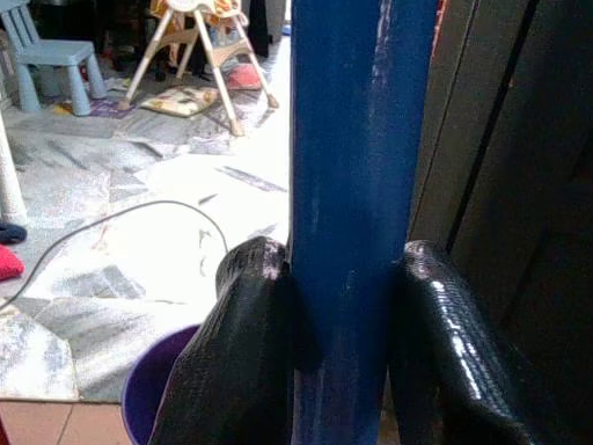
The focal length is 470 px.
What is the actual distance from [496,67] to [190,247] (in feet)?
3.46

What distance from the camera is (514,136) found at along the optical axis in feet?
2.27

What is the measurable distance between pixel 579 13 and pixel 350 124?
675 mm

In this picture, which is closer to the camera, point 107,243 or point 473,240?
point 473,240

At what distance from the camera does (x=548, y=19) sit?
0.61 metres

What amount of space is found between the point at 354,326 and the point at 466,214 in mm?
746

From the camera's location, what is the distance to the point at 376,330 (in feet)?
0.29

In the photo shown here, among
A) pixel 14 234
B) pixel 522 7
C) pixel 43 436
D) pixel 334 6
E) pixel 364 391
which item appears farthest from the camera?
pixel 14 234

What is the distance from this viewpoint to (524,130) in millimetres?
683

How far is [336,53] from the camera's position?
6.8 centimetres

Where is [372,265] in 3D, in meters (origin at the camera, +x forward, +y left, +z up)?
(0.081, -0.013, -0.007)

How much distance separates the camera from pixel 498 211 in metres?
0.75

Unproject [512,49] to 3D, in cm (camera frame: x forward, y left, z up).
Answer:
(66.2, -30.2, 24.2)

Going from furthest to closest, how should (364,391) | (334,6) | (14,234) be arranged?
(14,234), (364,391), (334,6)

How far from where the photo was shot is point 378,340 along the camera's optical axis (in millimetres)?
88

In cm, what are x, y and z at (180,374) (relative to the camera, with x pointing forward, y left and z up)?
(6.7, 1.7, -2.2)

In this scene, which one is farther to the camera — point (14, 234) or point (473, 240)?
point (14, 234)

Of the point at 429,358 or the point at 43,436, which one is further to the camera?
the point at 43,436

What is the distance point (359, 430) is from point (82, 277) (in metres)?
1.36

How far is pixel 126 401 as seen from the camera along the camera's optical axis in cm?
65.7

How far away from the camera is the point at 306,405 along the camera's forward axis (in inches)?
3.68

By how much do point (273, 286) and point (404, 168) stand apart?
0.03 m

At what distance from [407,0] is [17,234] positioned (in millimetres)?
1579
